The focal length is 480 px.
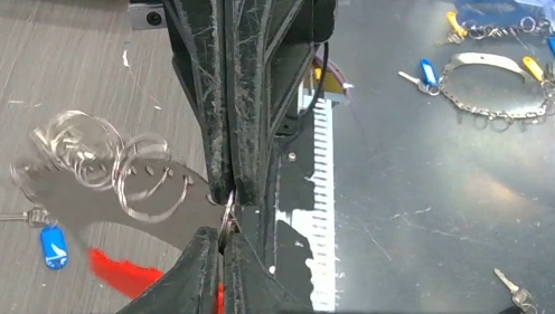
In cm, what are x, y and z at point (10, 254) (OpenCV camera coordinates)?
(-27.2, 9.9, 46.1)

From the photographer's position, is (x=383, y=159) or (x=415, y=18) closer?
(x=383, y=159)

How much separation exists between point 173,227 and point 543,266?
44.1 cm

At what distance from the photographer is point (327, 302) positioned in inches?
20.36

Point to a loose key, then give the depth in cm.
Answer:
(518, 293), 57.4 cm

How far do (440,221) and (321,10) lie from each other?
0.482 metres

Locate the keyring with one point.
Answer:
[229,213]

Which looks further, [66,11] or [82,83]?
[66,11]

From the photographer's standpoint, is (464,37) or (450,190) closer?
(450,190)

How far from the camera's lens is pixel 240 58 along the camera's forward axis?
4.94 inches

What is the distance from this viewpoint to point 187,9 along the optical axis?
0.416 feet

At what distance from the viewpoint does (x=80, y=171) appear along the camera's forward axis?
0.520m

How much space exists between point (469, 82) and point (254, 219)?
0.404 metres

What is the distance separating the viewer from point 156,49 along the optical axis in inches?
25.40

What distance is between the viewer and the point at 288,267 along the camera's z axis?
525 mm

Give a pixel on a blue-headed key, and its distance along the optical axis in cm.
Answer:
(52, 246), 46.9 cm

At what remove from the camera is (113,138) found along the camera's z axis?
0.557 meters

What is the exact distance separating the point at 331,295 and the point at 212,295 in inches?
17.67

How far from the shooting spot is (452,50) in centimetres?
77.4

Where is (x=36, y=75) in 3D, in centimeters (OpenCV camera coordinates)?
(-30.2, -10.3, 58.0)
